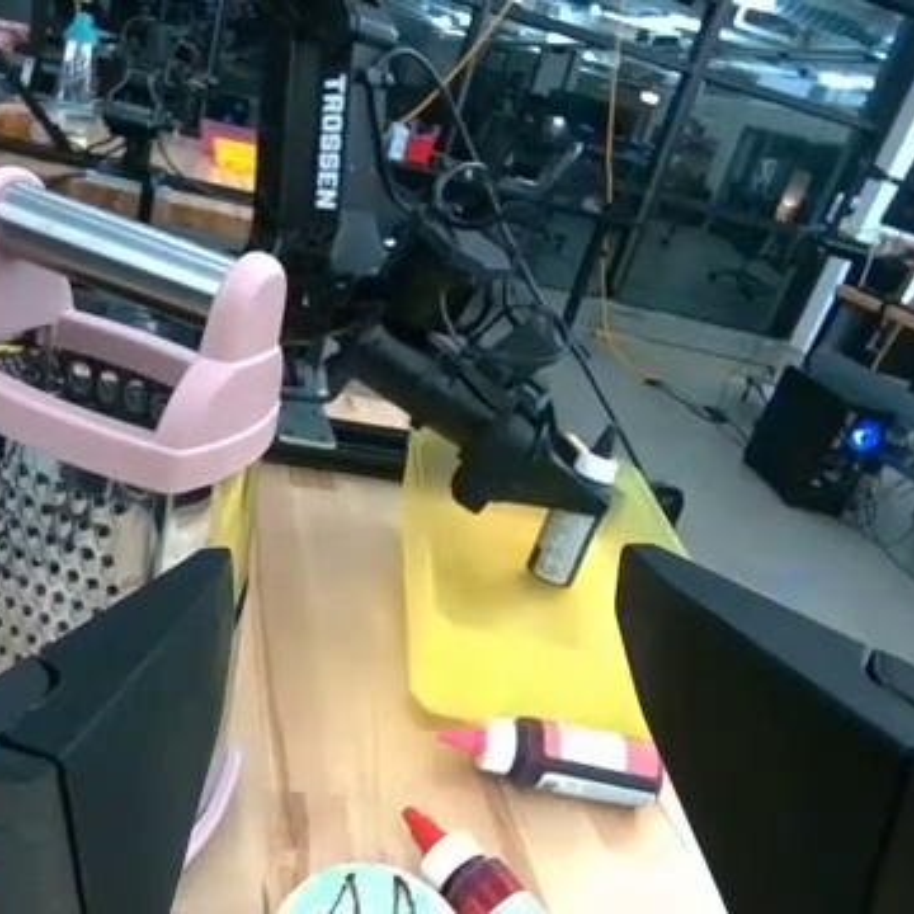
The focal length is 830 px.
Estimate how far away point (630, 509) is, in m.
0.66
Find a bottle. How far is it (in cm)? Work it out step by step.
Pixel: (582, 762)
Endpoints: (546, 787), (557, 724)
Size in pixels = √((557 − 546)² + (787 − 724)²) = 64 px
True size ≈ 3.1 cm
Depth = focal length × true size / size in pixels = 830 × 3.1 / 64 = 40.2 cm
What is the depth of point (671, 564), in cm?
9.7
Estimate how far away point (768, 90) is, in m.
4.80
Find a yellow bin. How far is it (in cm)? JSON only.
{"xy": [514, 635], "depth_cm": 53.4}
